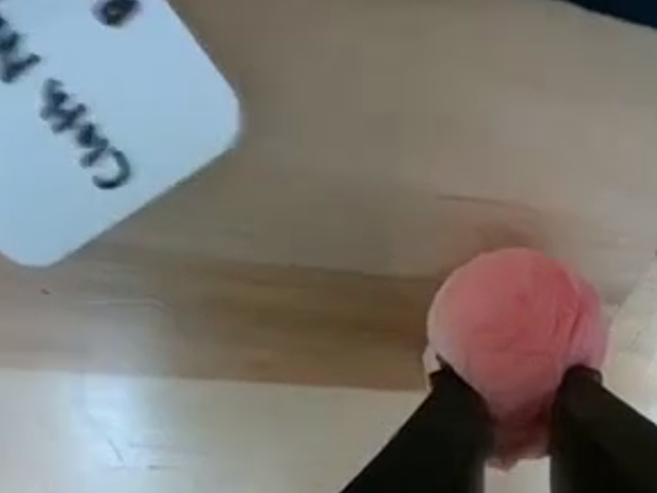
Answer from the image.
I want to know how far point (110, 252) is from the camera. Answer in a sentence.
From the viewpoint of this photo, point (110, 252) is 10.5 cm away.
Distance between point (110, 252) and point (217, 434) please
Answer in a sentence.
The real-world distance between point (110, 252) and point (217, 434) is approximately 4.5 cm.
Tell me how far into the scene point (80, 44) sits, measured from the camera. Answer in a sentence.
Along the camera's viewing axis, point (80, 44) is 8.4 cm out.
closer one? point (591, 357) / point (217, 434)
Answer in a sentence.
Of point (591, 357) and point (217, 434), the lower depth value goes to point (591, 357).
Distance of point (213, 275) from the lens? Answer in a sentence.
The estimated depth of point (213, 275) from the camera is 11.0 cm.
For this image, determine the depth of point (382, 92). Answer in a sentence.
From where the picture was taken, point (382, 92) is about 9.2 cm away.
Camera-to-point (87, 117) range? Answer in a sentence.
The distance from the camera to point (87, 117) is 8.8 cm.
